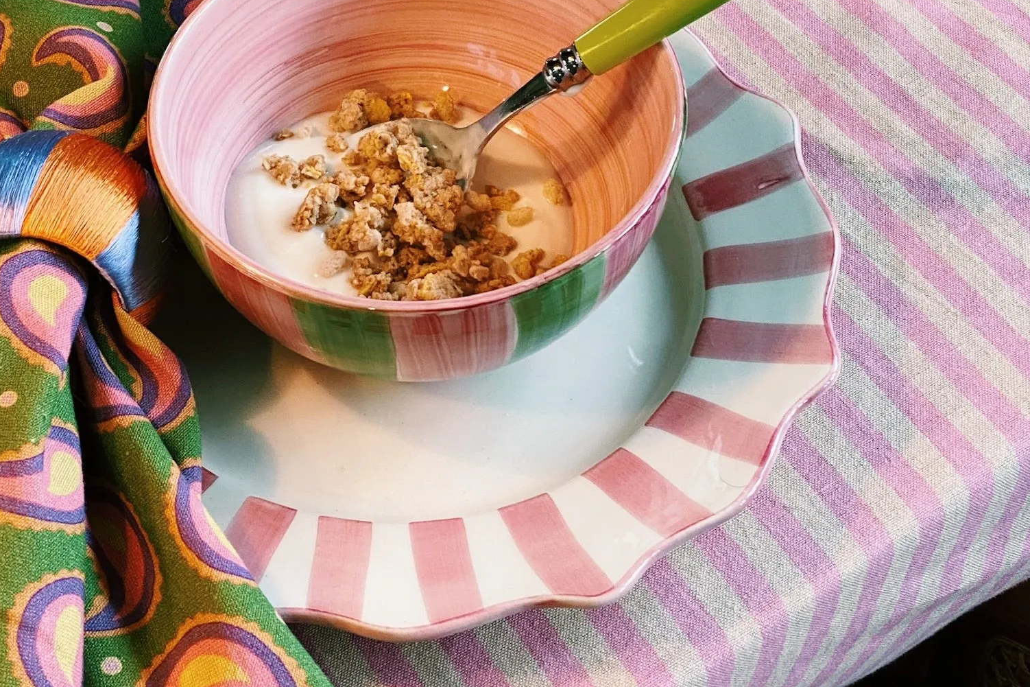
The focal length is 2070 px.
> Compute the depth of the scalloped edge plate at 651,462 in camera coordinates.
Its depth is about 57 cm.
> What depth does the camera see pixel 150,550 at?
Looks like 54 cm.
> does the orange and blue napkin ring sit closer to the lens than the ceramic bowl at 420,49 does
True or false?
true
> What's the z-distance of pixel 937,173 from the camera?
Depth: 68 cm.
